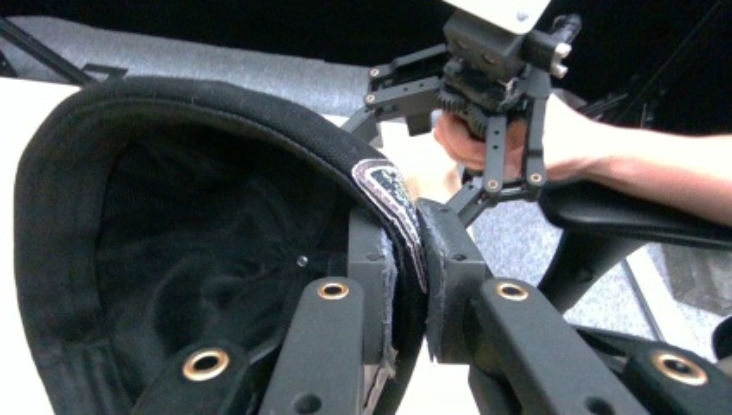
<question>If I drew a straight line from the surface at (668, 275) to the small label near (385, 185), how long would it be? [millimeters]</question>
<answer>1476 millimeters</answer>
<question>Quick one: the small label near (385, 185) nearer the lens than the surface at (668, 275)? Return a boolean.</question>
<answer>true</answer>
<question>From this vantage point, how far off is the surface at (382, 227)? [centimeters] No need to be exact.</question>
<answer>9 centimeters</answer>
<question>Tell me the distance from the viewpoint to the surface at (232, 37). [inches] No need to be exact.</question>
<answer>50 inches</answer>
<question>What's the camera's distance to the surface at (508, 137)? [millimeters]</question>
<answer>223 millimeters</answer>
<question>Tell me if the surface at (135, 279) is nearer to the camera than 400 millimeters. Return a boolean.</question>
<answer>true</answer>
